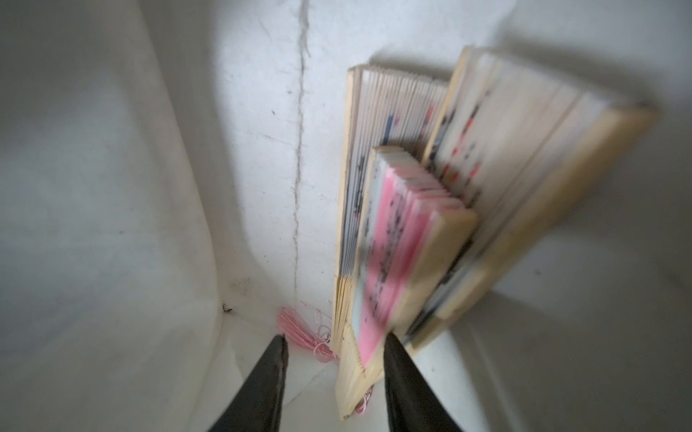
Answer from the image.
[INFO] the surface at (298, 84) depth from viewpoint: 3.6 in.
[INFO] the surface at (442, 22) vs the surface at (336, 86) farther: The surface at (336, 86).
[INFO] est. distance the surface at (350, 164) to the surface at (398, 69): 1.3 in.
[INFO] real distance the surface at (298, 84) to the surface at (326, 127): 0.7 in.
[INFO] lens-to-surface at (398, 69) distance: 3.2 in.
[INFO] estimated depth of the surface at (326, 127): 4.0 in.
